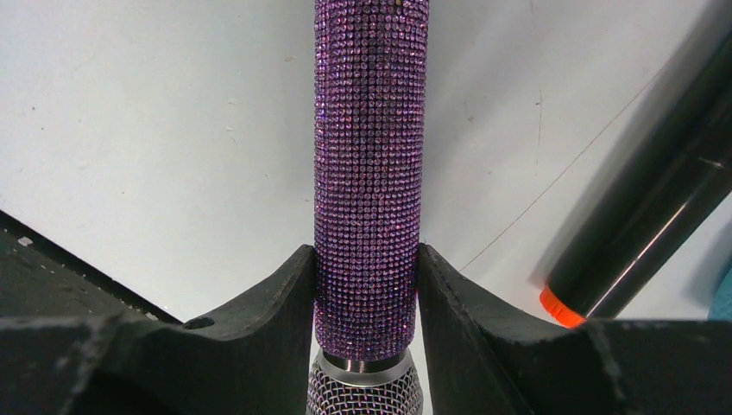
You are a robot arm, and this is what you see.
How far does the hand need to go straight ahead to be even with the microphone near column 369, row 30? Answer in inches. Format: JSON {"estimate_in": 1.1}
